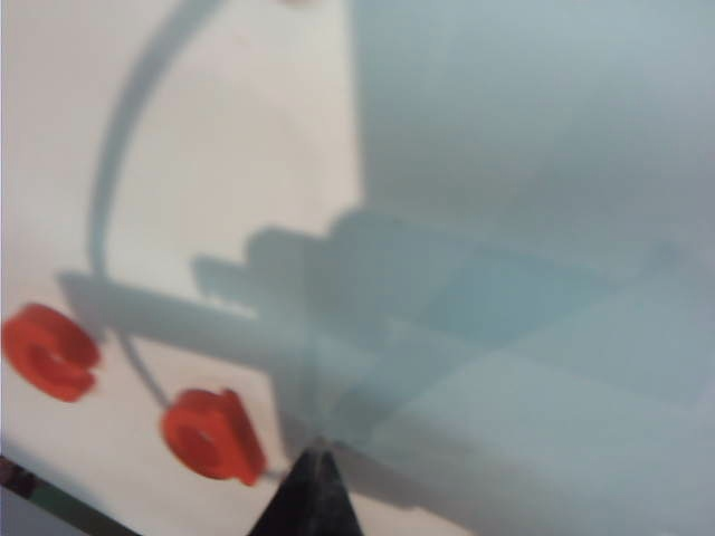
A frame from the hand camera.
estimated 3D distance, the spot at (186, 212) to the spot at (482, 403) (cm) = 5.8
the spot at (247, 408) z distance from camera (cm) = 10.5
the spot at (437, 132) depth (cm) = 6.2
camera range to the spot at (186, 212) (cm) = 8.2
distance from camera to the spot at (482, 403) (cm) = 8.4
